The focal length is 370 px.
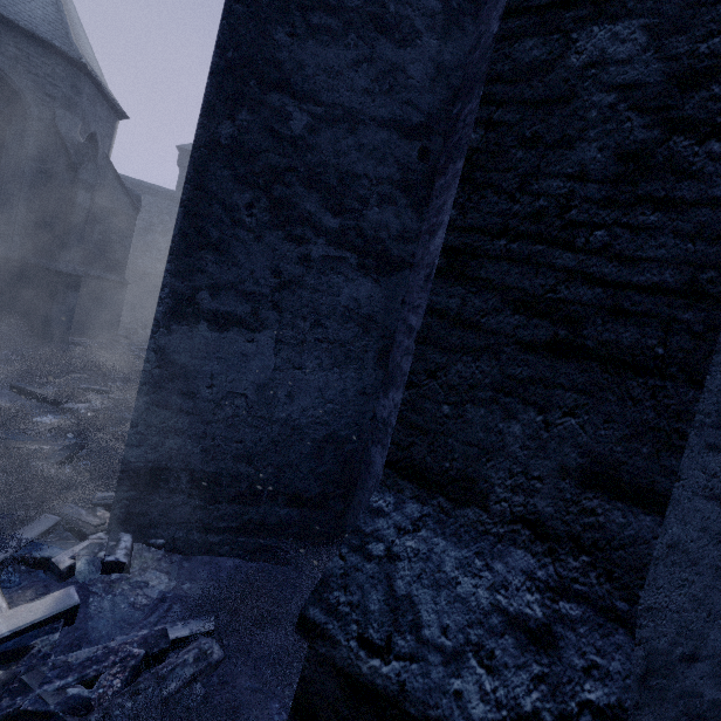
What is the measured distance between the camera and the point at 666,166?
811mm

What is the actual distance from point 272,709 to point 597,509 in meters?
3.09

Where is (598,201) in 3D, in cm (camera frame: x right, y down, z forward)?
(55, -37, 86)

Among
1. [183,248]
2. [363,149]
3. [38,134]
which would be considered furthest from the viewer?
[38,134]

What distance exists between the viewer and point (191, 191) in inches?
142

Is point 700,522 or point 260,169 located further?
point 260,169

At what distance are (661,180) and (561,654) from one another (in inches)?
39.3

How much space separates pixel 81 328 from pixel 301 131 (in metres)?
12.5

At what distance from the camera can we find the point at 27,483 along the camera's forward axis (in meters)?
3.67

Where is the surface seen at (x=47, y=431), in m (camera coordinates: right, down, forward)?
(-4.58, 1.03, 5.48)

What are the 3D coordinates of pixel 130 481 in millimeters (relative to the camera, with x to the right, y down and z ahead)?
(-2319, 1218, 3783)

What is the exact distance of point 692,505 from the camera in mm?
2329

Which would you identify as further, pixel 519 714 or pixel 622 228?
pixel 622 228

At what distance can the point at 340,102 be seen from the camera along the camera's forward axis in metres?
3.81

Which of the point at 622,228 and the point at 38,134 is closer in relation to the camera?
the point at 622,228

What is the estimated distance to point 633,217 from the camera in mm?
830

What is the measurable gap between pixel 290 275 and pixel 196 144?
4.89 ft

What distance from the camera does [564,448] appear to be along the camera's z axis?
2.79 feet

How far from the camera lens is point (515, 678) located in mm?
707

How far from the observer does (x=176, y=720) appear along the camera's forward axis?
2167 mm

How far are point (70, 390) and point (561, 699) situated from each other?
864cm

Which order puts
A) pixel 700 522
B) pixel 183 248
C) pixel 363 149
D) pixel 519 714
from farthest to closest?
pixel 363 149
pixel 183 248
pixel 700 522
pixel 519 714

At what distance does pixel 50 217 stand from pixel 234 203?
9057 millimetres
